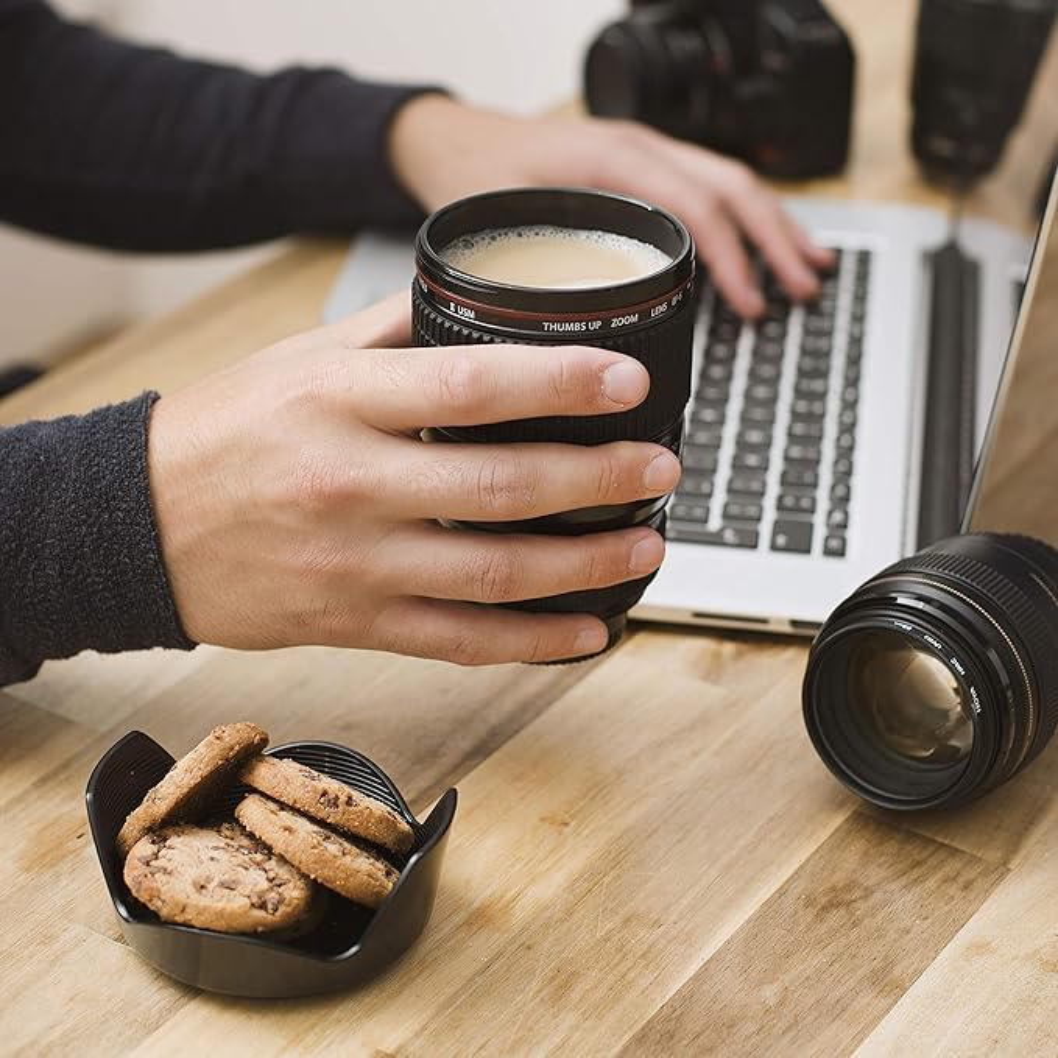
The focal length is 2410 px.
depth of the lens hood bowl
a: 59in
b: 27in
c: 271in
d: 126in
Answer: b
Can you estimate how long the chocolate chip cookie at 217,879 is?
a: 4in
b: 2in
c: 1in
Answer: b
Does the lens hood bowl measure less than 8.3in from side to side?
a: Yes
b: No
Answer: a
